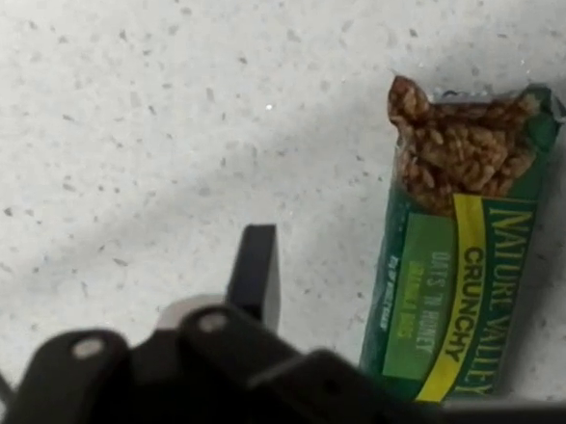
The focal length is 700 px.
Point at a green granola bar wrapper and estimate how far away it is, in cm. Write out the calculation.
Position in the image: (476, 142)
Edge pixels: (384, 233), (529, 248)
Size in the image = √((529 − 384)² + (248 − 233)²) = 146 px
True size ≈ 4.0 cm
Distance = focal length × true size / size in the image = 700 × 4.0 / 146 = 19.2 cm
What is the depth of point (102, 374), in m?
0.10
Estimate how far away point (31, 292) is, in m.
0.23
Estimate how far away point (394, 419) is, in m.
0.08
